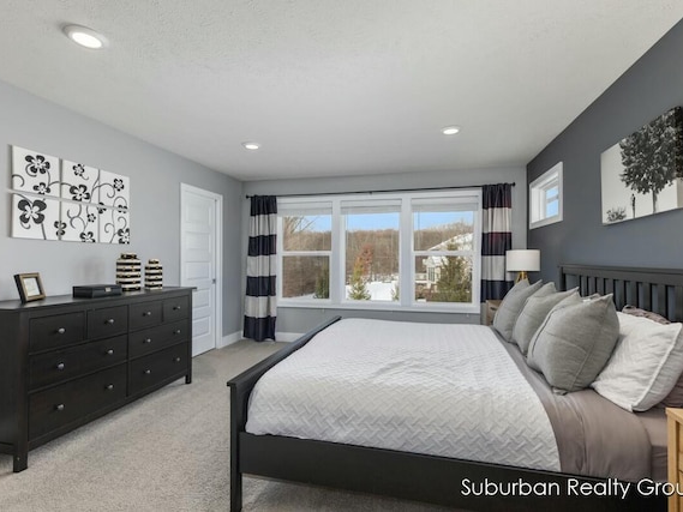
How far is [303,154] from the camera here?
4094 mm

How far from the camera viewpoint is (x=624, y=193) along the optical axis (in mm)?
2331

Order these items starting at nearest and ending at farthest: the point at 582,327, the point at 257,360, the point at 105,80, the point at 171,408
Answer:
the point at 582,327 < the point at 105,80 < the point at 171,408 < the point at 257,360

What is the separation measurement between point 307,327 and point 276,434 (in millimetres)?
3592

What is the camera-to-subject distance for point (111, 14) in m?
1.75

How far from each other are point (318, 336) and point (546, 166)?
3.04 meters

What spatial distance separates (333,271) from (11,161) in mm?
3633

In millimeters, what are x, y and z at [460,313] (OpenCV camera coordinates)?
(1567, 763, 4789)

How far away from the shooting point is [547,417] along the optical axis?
1.50 metres

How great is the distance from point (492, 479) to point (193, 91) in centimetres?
290

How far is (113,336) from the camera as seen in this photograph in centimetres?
271

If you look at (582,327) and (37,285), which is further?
(37,285)

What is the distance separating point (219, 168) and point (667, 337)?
4.62m

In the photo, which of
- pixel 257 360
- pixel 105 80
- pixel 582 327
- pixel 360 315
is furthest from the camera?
pixel 360 315

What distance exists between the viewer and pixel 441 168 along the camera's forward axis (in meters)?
4.77

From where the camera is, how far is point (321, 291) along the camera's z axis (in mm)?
5346

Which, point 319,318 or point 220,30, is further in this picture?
point 319,318

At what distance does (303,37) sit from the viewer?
195 cm

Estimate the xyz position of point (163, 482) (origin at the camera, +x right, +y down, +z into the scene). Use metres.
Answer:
(-0.99, 1.26, 1.98)

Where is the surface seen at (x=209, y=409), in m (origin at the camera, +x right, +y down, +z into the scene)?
(-1.09, 1.27, 2.94)

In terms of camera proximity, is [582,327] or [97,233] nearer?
[582,327]

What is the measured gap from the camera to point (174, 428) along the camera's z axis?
2.61 m

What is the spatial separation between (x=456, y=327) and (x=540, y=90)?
1945 millimetres
